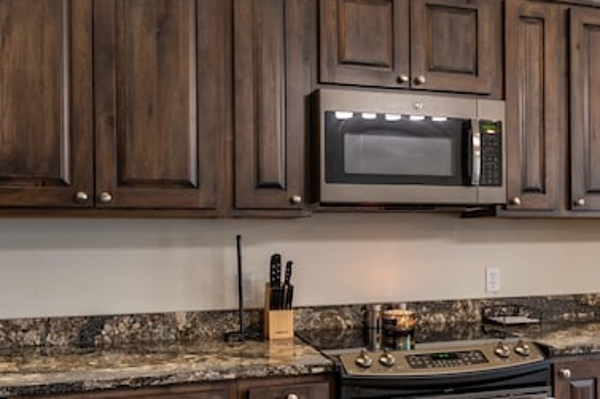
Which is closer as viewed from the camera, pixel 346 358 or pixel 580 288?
pixel 346 358

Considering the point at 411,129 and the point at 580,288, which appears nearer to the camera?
the point at 411,129

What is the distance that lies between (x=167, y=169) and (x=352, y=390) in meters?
0.95

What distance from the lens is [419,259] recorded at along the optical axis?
2735 millimetres

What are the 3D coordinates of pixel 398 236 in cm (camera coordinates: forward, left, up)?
(272, -43, -16)

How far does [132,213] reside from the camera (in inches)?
85.8

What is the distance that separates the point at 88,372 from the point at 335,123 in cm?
114

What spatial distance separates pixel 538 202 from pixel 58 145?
5.92 feet

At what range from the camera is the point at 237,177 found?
222 cm

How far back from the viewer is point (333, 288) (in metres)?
2.63

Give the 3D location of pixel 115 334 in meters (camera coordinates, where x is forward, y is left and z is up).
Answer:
(2.41, 0.69, -0.51)

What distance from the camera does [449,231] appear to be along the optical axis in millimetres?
2774

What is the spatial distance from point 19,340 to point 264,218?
3.22ft

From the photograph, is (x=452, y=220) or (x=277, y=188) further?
(x=452, y=220)

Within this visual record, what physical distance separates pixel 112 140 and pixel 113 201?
0.20 metres

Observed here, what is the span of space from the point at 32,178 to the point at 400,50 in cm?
135

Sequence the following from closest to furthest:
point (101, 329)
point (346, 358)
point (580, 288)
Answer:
1. point (346, 358)
2. point (101, 329)
3. point (580, 288)

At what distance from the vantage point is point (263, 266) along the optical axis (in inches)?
101

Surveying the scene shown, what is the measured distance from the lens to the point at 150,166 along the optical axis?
2.15 metres

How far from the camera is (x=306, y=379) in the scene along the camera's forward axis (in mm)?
1960

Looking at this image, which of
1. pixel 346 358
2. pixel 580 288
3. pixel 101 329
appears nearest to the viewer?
pixel 346 358

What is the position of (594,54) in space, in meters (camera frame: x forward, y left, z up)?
(2.59, -1.24, 0.61)

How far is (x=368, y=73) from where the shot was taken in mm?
2345
